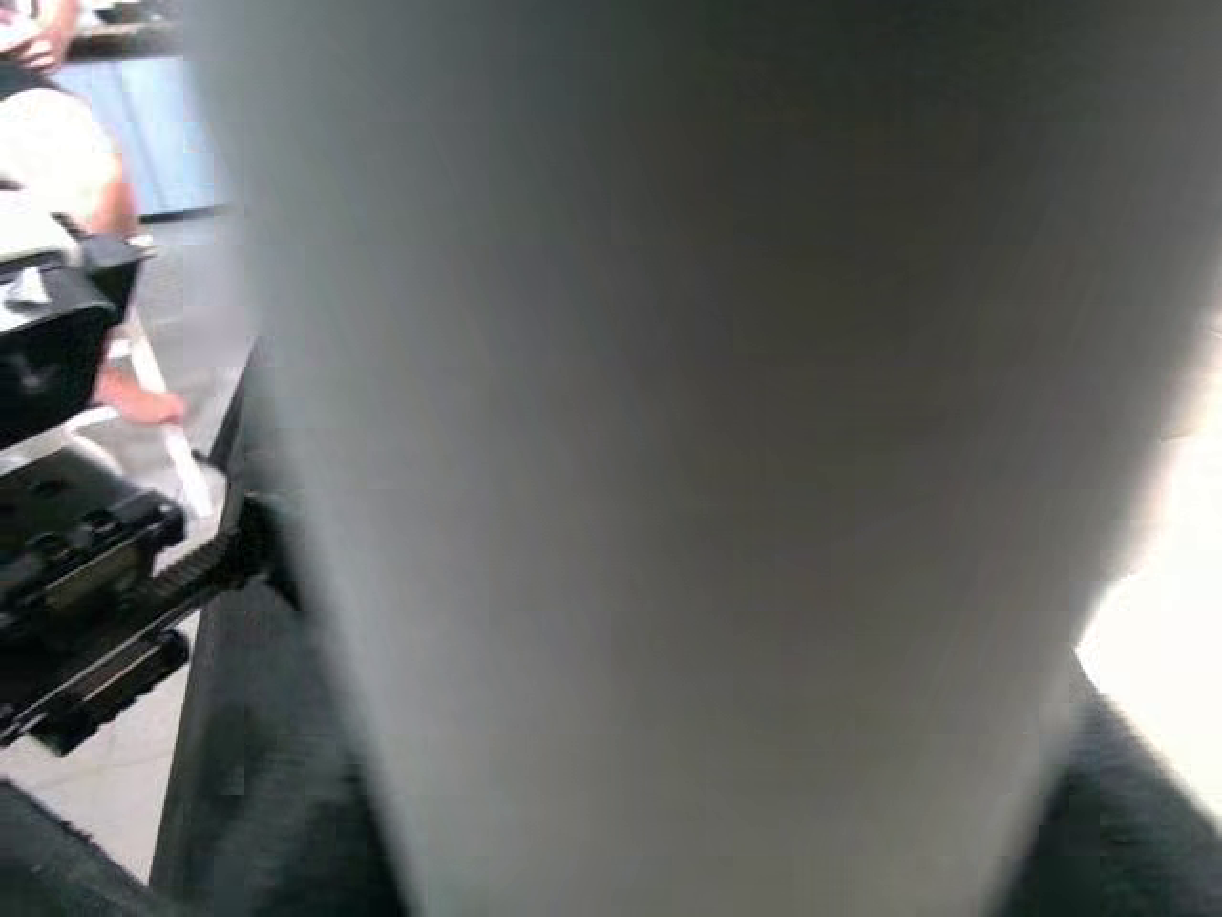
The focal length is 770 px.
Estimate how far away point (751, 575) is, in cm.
4.8
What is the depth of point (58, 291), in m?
0.138
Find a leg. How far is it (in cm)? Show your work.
Pixel: (707, 459)
Endpoints: (283, 458), (1154, 458)
Apparent span = 1154 - 283 = 871 px
Real span ≈ 5.6 cm
Distance from the camera = focal length * real span / apparent span = 770 * 5.6 / 871 = 5.0 cm
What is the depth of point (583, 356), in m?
0.044
